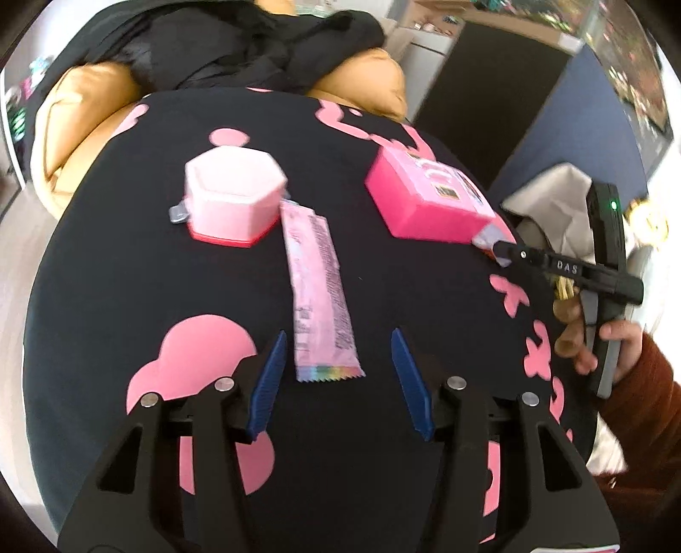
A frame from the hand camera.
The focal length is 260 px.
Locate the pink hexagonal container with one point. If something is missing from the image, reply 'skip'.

(232, 192)

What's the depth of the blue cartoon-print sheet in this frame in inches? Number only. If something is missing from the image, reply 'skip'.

skip

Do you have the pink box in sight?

Yep

